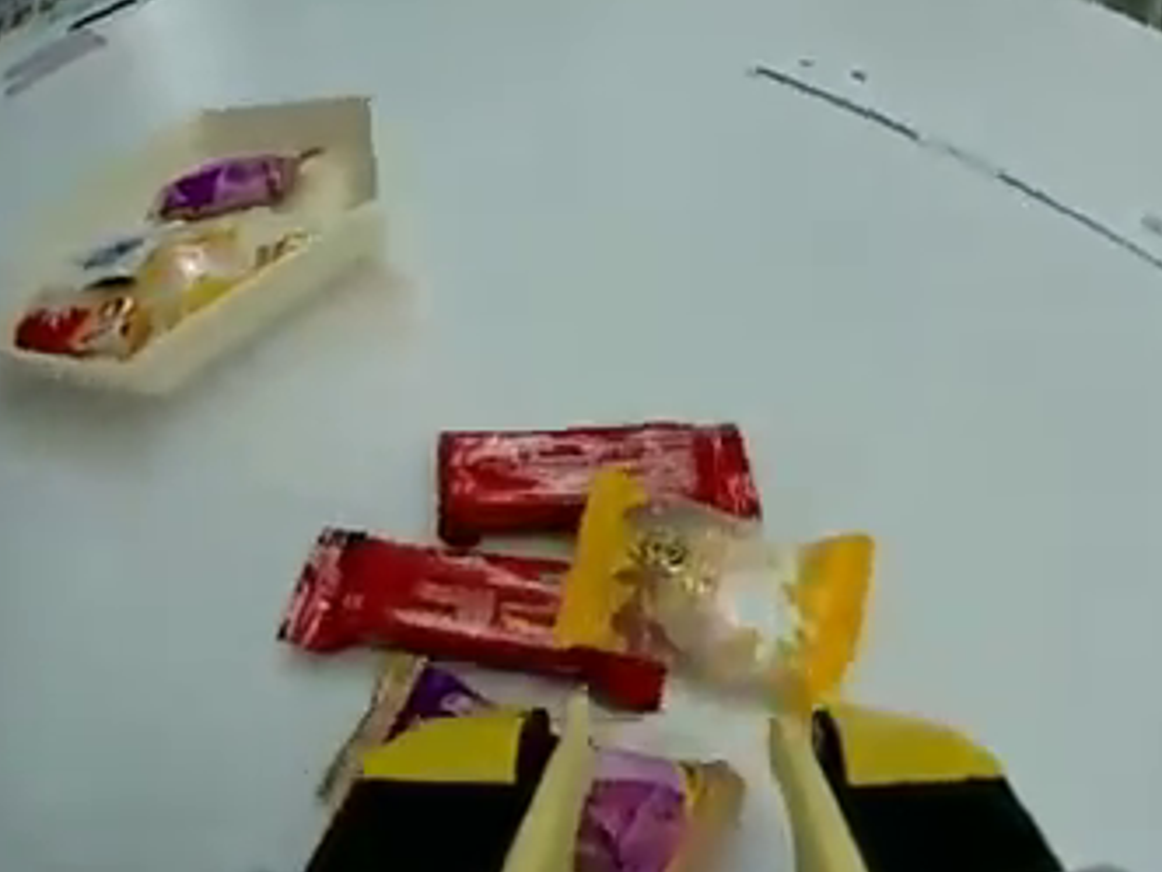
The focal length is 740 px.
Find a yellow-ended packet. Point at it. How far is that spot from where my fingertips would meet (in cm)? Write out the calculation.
Where the fingertips would meet: at (749, 691), depth ≈ 12.8 cm
Yellow-ended packet: at (680, 583), depth ≈ 16.0 cm
Forward = object depth − fingertip depth = 16.0 − 12.8 = 3.2 cm
Right of the fingertips ≈ -1.3 cm
Down from the fingertips ≈ -1.3 cm
Straight-line distance = √(forward² + right² + down²) = √(3.2² + (-1.3)² + (-1.3)²) = 3.7 cm
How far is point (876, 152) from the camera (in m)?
0.357
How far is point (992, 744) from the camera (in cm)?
15.1
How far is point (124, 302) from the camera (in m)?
0.234
